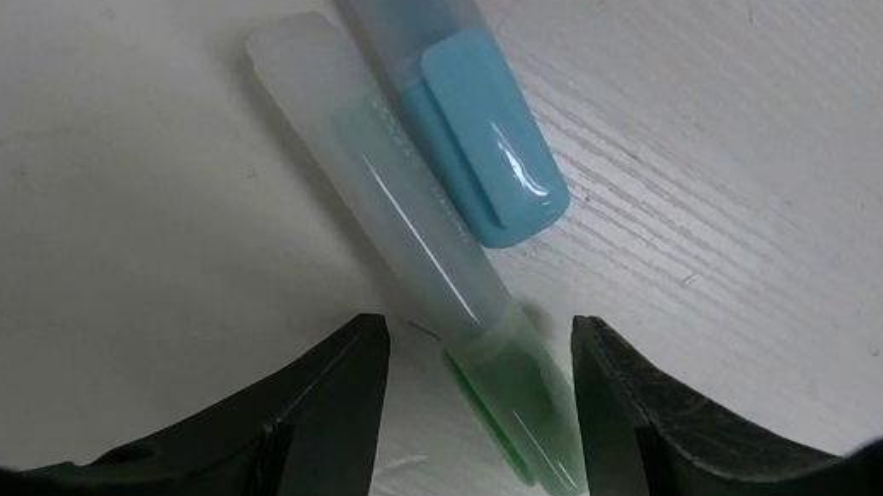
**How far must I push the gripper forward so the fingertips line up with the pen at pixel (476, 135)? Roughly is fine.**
2 cm ahead.

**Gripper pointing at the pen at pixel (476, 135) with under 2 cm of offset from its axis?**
No

